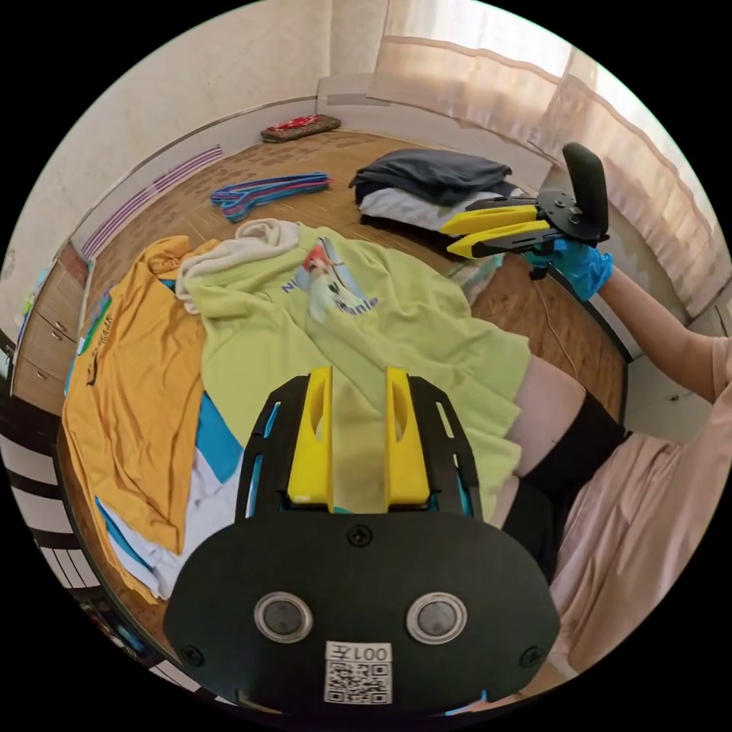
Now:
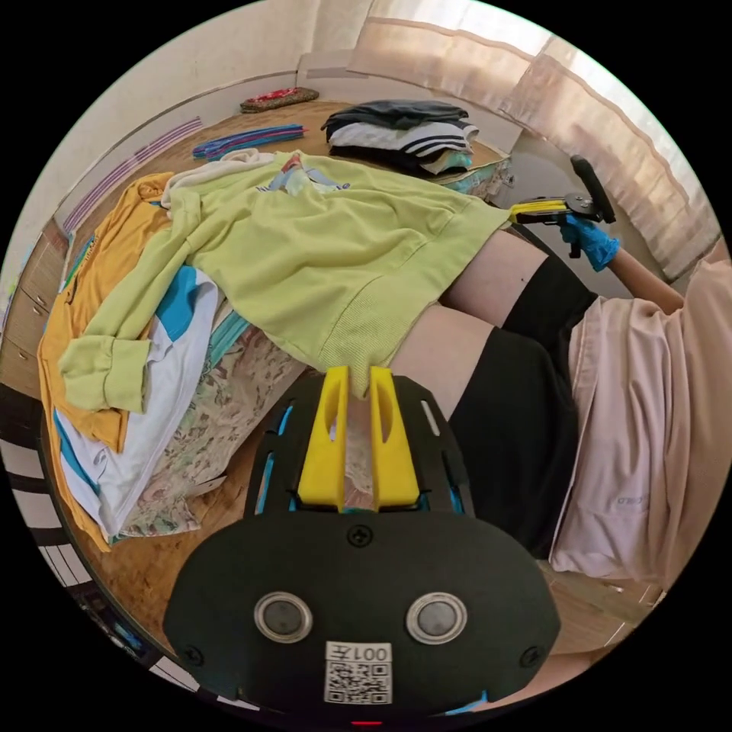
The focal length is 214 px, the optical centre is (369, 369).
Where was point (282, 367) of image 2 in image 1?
hidden
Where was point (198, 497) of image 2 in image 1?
hidden
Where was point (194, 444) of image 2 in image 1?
hidden
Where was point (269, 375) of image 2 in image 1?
hidden
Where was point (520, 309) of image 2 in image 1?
[542, 469]
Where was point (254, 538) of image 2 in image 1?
on the gripper
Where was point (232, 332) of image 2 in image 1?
hidden
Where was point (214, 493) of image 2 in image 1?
hidden
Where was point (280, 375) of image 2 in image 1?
hidden
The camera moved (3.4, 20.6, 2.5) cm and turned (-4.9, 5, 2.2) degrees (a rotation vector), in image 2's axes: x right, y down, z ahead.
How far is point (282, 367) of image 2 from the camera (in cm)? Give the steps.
Same point in image 1: hidden, so can't triangulate
Depth by eye ≈ 50.8 cm
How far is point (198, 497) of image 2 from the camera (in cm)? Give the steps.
Same point in image 1: hidden, so can't triangulate
Depth by eye ≈ 66.3 cm
